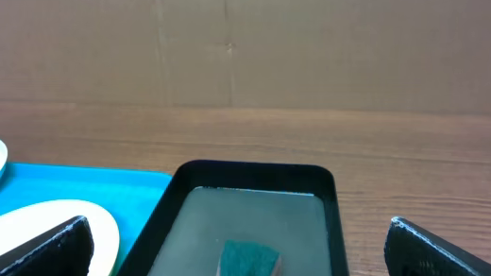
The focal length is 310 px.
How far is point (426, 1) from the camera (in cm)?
50.5
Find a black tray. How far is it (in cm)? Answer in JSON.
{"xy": [260, 177], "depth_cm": 38.4}
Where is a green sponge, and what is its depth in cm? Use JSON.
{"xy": [249, 268], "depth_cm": 25.9}
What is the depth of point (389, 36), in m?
0.54
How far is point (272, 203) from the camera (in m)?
0.37
